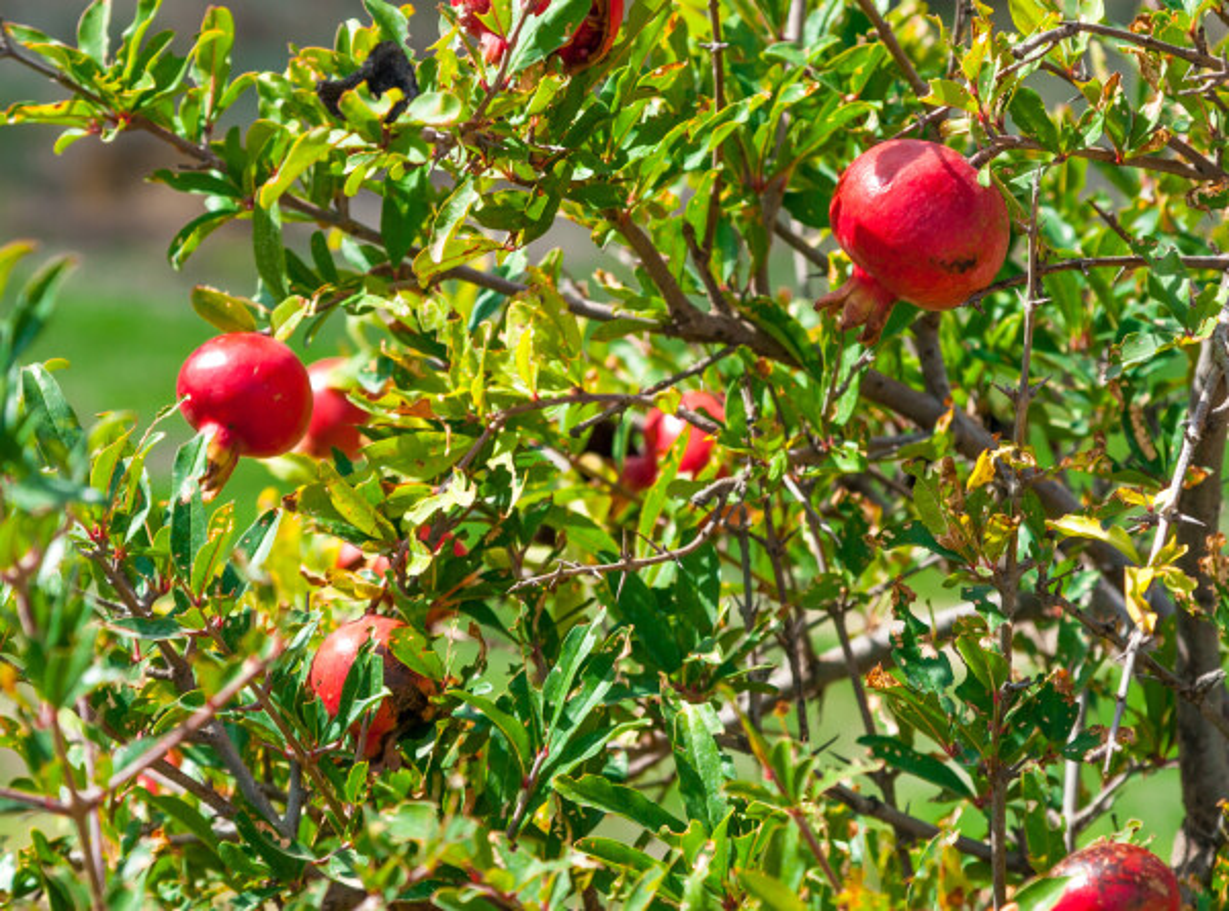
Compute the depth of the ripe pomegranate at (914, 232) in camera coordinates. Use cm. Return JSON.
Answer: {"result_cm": 99.1}
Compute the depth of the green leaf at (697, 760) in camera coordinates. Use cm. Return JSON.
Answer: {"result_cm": 95.9}
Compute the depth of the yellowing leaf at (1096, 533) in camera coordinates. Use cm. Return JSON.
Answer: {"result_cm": 91.4}
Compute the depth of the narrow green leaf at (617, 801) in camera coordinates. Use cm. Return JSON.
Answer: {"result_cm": 94.6}
